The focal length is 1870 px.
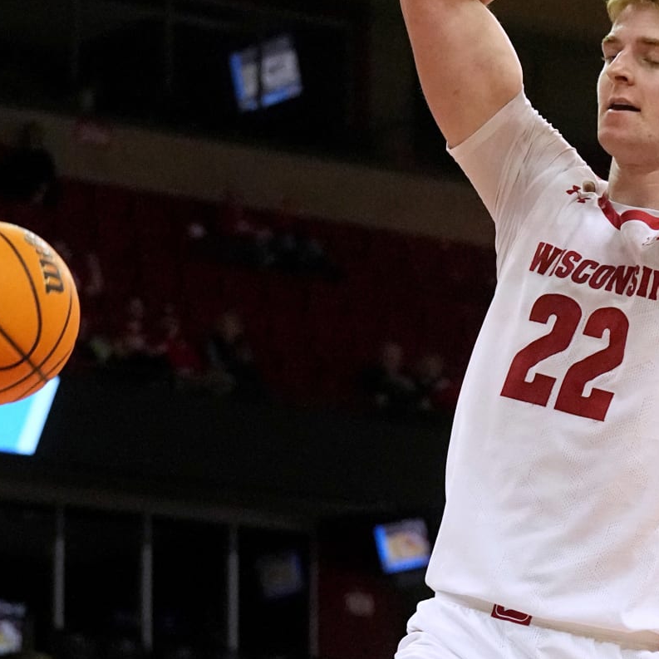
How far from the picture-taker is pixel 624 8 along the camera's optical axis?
3.67 m

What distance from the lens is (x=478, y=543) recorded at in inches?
136

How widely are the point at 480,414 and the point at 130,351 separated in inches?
506

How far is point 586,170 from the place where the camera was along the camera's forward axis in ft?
12.4

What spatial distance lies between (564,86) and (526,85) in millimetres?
665

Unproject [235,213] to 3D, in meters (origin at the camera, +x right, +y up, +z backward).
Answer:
(-0.95, 1.17, -18.86)

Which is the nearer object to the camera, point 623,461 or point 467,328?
point 623,461

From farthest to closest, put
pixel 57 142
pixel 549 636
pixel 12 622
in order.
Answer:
pixel 57 142, pixel 12 622, pixel 549 636

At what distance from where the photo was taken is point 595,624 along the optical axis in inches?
131

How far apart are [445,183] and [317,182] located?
1.58 meters

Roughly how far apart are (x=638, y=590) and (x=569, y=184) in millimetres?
842

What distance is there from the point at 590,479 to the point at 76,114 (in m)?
15.2

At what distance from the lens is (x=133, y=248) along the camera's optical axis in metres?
18.2

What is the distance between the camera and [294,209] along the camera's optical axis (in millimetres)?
19452

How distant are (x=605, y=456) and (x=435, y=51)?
0.88 meters

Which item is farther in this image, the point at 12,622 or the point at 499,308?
the point at 12,622

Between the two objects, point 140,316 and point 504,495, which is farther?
point 140,316

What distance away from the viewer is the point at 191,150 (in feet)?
62.4

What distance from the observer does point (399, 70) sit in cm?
2073

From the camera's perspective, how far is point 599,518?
11.1 feet

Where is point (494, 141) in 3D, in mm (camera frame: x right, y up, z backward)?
(335, 380, -3789)

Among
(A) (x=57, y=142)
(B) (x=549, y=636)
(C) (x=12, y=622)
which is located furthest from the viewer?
(A) (x=57, y=142)

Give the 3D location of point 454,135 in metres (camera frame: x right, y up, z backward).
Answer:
(0.25, 0.40, -3.83)
